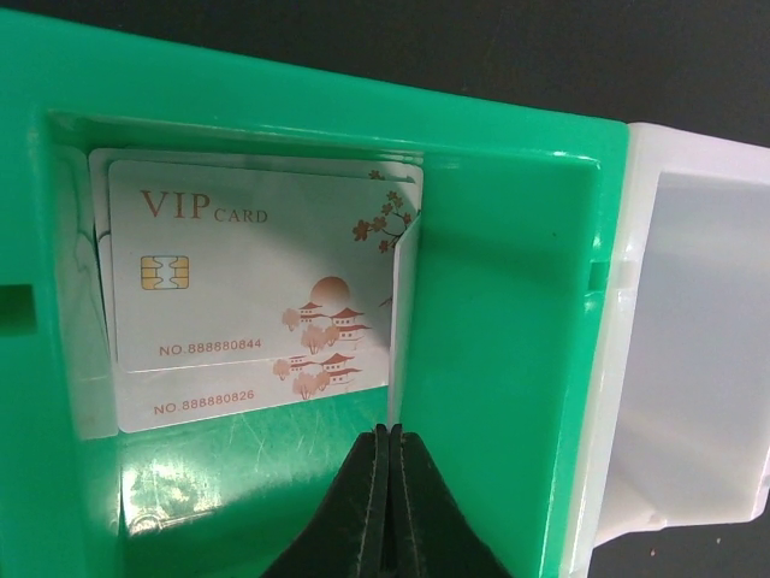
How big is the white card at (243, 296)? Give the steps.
Real span ≈ 7.8 cm
Endpoints: (114, 296), (391, 296)
Span in the image = 391 − 114 = 277 px
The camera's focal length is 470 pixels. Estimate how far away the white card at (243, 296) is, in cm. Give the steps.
Depth = focal length × real span / span in the image = 470 × 7.8 / 277 = 13.2 cm
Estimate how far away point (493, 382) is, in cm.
13.7
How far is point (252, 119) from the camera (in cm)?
6.8
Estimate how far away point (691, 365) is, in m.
0.205
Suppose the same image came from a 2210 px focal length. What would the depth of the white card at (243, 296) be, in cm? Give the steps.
Depth = focal length × real span / span in the image = 2210 × 7.8 / 277 = 62.2 cm
